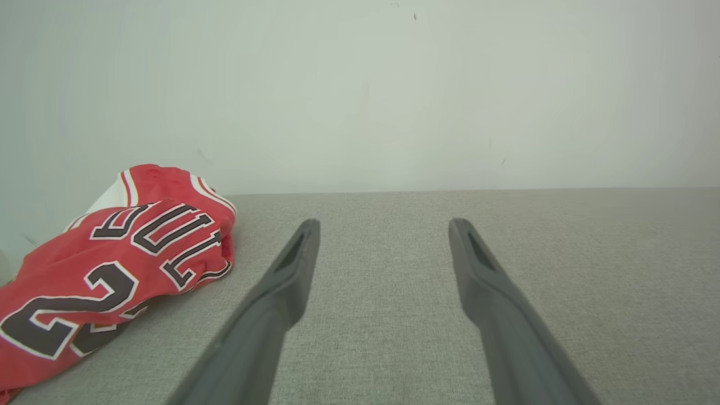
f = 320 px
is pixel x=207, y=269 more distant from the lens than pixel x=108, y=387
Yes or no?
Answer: Yes
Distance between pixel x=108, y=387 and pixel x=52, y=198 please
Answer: Roughly 68.3 centimetres
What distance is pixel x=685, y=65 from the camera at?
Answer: Roughly 51.7 centimetres
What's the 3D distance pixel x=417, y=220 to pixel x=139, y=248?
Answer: Roughly 27.1 centimetres
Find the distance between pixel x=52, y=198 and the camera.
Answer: Roughly 67.6 centimetres
